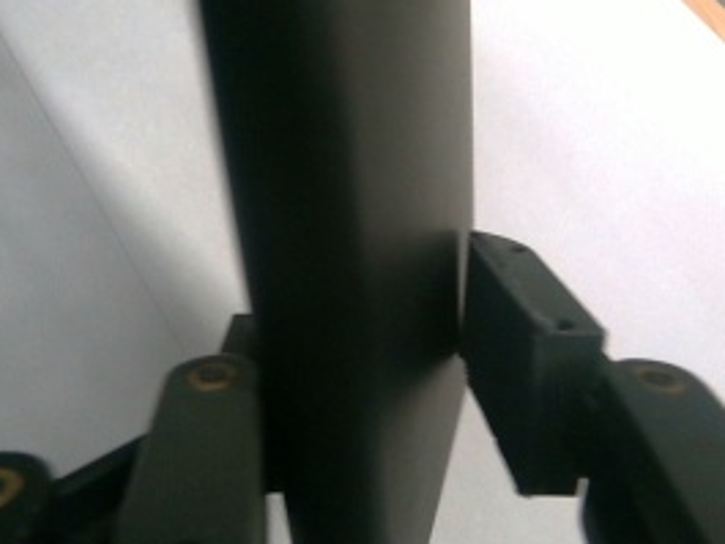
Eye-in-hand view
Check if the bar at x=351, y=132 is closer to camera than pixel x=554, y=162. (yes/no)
yes

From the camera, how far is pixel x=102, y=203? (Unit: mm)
180

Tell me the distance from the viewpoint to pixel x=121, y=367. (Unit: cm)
16.0

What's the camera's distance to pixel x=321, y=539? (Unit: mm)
76

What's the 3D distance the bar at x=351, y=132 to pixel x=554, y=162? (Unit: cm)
23.0

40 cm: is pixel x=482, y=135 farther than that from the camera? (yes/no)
no

